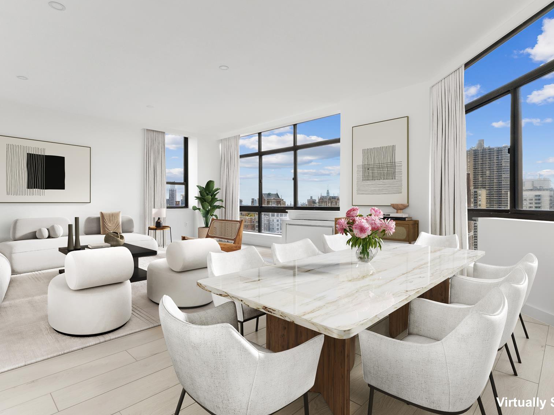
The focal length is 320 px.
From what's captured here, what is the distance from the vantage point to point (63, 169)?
574cm

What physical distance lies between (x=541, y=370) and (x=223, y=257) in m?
2.09

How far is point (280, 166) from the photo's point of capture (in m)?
7.10

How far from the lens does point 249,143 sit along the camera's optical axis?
770 cm

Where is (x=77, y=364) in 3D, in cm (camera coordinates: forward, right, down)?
(204, -129, 102)

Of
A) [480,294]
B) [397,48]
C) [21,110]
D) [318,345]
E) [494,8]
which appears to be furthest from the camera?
[21,110]

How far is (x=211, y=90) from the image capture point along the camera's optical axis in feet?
15.8

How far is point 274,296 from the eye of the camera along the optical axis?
4.46 feet

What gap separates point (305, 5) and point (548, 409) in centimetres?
321

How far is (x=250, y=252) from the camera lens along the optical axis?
91.0 inches

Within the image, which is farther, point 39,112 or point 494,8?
point 39,112

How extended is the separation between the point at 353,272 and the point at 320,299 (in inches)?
23.6

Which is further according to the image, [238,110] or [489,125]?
[238,110]

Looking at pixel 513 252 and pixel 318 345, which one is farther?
pixel 513 252

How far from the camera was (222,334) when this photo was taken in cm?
94

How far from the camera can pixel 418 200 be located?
470 cm

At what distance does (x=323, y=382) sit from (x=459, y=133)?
354cm

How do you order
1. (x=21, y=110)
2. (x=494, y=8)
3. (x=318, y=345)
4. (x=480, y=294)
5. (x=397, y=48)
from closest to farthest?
(x=318, y=345) < (x=480, y=294) < (x=494, y=8) < (x=397, y=48) < (x=21, y=110)

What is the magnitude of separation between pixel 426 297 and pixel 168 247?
88.5 inches

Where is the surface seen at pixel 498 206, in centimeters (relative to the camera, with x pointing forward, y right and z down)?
(362, 244, -2)

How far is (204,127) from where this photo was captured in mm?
7189

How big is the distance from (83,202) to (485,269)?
6.33m

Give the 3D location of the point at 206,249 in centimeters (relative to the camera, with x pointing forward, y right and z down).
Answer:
(312, -69, 42)
